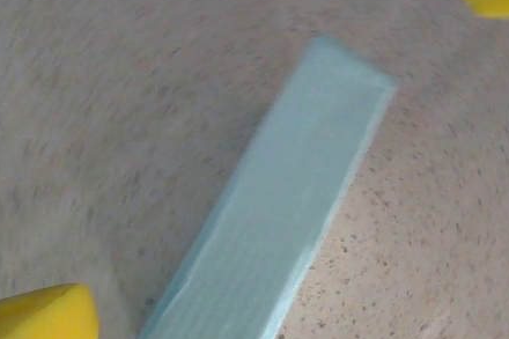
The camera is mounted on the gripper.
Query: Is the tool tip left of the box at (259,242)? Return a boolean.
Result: False
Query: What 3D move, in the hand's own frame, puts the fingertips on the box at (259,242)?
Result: Left: 2.1cm / down: 3.1cm / forward: 6.1cm
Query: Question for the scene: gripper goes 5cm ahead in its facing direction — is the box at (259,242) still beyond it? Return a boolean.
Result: True
